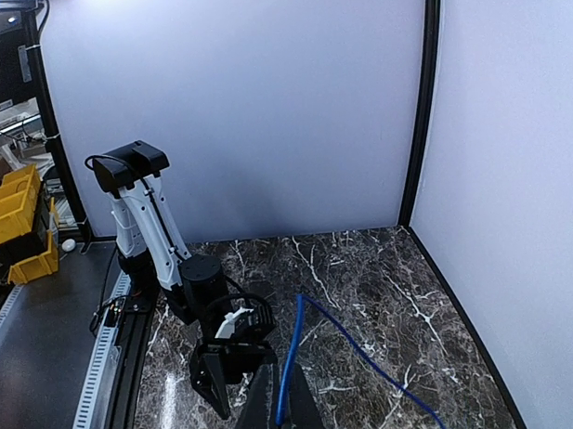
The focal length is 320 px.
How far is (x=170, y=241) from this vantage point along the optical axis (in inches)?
18.18

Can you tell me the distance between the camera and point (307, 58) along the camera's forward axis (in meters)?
0.698

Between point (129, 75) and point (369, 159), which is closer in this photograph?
point (129, 75)

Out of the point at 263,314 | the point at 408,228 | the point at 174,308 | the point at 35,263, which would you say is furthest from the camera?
the point at 408,228

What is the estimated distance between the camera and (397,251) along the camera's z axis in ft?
2.773

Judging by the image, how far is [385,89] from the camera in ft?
2.503

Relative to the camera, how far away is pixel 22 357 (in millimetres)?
507

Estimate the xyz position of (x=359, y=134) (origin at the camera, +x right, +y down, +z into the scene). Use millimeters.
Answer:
(198, -215, 824)

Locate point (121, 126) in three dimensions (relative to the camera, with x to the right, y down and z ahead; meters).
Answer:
(-0.425, -0.227, 0.724)

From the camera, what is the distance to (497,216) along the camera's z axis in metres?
0.559

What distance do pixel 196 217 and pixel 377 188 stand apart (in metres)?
0.541

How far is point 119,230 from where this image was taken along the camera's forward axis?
577 mm

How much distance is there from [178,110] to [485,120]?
0.706 m

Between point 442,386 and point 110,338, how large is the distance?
2.280 ft

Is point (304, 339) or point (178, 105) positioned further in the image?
point (178, 105)

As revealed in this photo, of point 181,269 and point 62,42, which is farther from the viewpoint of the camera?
point 62,42

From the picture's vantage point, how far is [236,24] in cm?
63.4

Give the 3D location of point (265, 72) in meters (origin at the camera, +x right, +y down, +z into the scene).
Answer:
(-0.049, -0.336, 0.706)

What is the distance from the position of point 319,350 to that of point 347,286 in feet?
0.633

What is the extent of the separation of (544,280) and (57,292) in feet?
3.653

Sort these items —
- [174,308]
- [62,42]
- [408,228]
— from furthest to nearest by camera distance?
[408,228] > [62,42] > [174,308]

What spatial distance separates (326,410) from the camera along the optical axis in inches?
19.08

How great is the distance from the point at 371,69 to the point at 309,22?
0.636 feet
